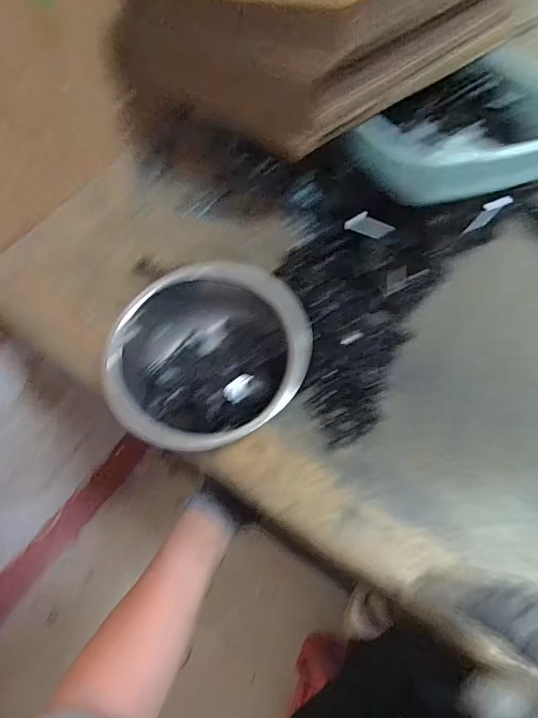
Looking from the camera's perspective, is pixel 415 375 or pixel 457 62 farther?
pixel 457 62

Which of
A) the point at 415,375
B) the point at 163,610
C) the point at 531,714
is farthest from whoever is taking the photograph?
the point at 415,375

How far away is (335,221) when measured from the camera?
1.763 ft

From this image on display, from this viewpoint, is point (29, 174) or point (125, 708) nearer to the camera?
point (125, 708)

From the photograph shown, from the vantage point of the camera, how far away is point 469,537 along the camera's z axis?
0.35m

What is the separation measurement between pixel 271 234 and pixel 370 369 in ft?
0.75

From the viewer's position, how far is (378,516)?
36.4cm

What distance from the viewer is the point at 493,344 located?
17.74 inches

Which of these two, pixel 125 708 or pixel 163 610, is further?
pixel 163 610

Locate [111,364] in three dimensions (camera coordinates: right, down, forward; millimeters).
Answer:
(-139, 6, 382)

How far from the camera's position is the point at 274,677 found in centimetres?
87.9

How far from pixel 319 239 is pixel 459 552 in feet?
1.23

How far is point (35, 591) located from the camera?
3.116 ft

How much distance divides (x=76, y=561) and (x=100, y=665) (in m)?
0.82

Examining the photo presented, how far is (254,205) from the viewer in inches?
22.47

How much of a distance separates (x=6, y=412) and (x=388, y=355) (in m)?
0.62

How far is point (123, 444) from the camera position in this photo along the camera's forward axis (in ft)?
3.36

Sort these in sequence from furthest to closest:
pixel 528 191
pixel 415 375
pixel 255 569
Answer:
pixel 255 569 > pixel 528 191 > pixel 415 375

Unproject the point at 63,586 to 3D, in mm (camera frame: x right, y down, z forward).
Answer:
(-498, 553, 999)

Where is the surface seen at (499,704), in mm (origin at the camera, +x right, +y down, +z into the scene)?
(101, 151, 175)

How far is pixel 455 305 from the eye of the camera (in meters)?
0.47

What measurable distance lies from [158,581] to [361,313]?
33.4cm

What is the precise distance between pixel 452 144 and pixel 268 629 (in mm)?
979
